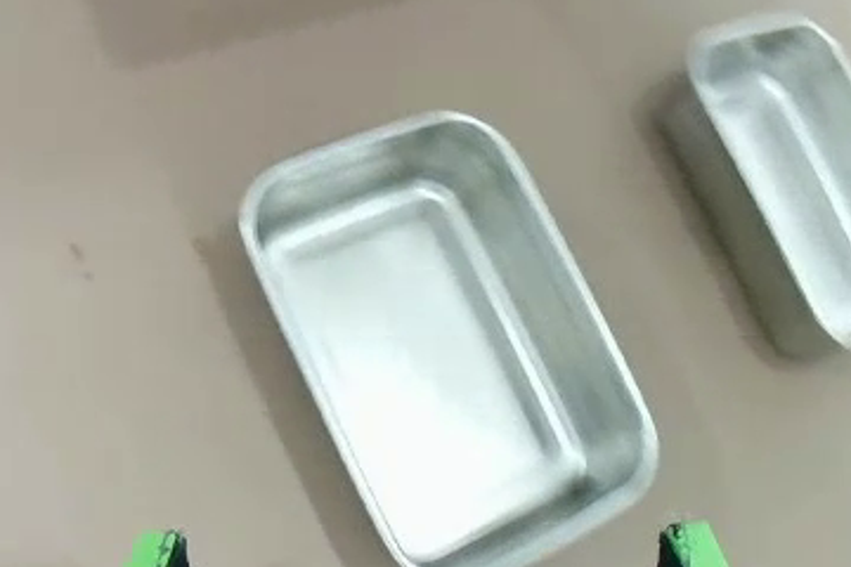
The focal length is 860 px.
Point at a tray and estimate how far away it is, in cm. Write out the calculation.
Pixel: (469, 379)
Opposite edges: (348, 140), (552, 548)
Apparent span = sqrt((552 - 348)**2 + (548 - 140)**2) = 456 px
Physical span ~ 16.7 cm
Distance from the camera = focal length * physical span / apparent span = 860 * 16.7 / 456 = 31.5 cm
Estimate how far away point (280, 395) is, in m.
0.31
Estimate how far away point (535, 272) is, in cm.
33.2
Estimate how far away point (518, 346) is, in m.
0.33
